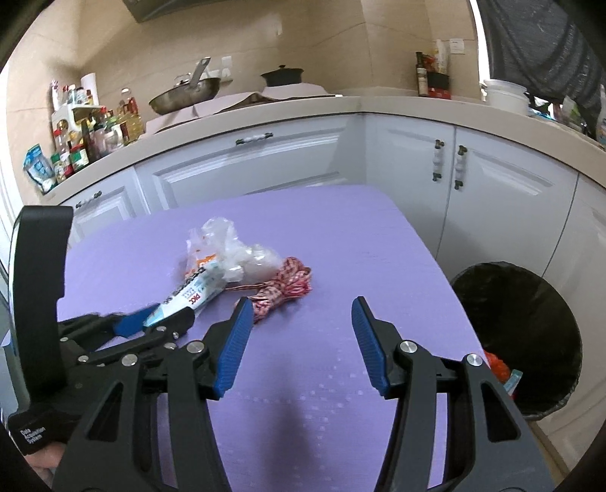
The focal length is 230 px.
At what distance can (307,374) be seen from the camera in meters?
0.15

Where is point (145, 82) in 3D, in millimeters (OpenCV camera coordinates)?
(-806, -828, 768)

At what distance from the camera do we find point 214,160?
2.162 ft

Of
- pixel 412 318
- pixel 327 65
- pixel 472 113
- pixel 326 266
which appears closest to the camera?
pixel 412 318

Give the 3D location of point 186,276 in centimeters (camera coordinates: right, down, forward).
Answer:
(-13.1, 3.7, 23.9)

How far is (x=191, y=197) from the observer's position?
68.4 cm

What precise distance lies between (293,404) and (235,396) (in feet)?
0.14

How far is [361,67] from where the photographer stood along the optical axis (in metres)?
0.77

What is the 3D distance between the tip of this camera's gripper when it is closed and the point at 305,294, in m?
0.07

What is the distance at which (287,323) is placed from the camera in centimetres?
18.5

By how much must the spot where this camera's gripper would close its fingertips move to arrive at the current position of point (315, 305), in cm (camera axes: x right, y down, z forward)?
(1.0, 1.6, 7.0)

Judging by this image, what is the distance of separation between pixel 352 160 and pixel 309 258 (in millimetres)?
704

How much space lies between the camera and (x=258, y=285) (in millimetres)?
198

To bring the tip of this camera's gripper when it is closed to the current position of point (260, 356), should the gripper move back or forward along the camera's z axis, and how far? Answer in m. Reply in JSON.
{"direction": "forward", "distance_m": 0.032}

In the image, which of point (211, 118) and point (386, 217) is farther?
point (211, 118)

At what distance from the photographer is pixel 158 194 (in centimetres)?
63.1

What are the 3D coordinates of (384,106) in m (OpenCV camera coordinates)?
(0.262, -0.446, 0.626)

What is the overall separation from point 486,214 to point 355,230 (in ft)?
1.39

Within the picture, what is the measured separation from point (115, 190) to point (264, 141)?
515mm

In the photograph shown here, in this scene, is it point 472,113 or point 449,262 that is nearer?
point 472,113

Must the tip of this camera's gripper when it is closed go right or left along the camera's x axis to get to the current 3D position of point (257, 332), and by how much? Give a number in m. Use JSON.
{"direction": "left", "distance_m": 0.039}

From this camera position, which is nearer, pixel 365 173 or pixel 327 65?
pixel 365 173

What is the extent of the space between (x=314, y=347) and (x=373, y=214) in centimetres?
22.1

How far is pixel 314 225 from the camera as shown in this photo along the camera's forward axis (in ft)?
1.03

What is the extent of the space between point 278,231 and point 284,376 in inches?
7.82

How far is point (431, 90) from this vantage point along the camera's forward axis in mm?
757

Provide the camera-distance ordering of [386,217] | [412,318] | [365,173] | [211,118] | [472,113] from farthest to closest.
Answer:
[365,173] > [211,118] > [472,113] > [386,217] > [412,318]
